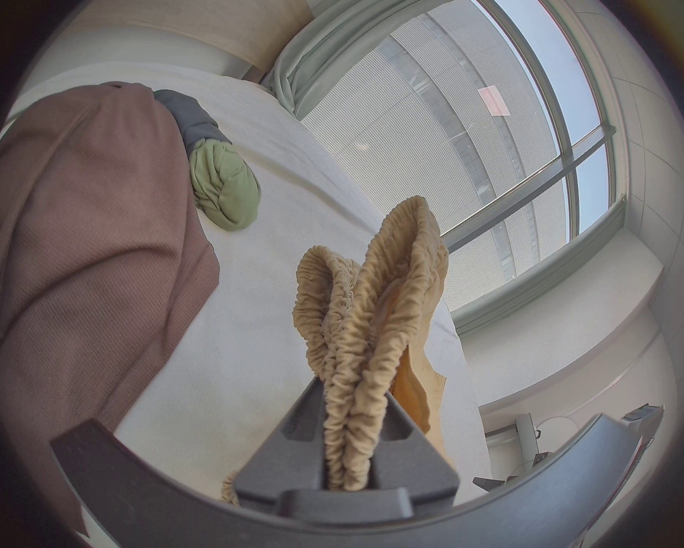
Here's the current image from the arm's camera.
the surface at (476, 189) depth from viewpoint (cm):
108
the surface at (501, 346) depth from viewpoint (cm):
138
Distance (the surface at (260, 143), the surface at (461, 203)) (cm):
136
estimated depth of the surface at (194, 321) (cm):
12
